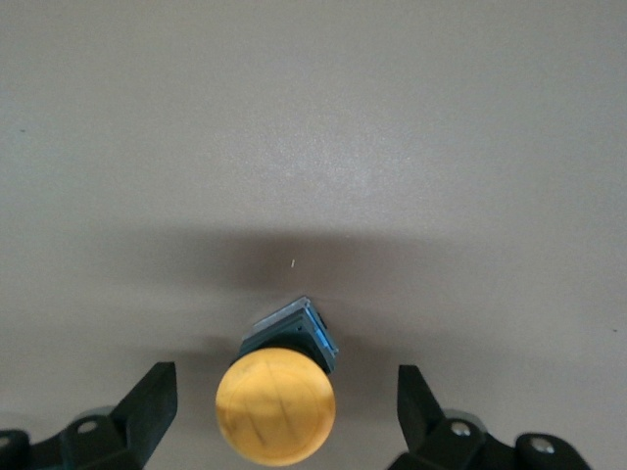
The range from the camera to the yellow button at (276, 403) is 11.7 cm.
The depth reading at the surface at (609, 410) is 19.9 cm.
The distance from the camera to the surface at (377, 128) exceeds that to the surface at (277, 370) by 7.3 cm.
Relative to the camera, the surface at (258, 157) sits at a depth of 19.2 cm.
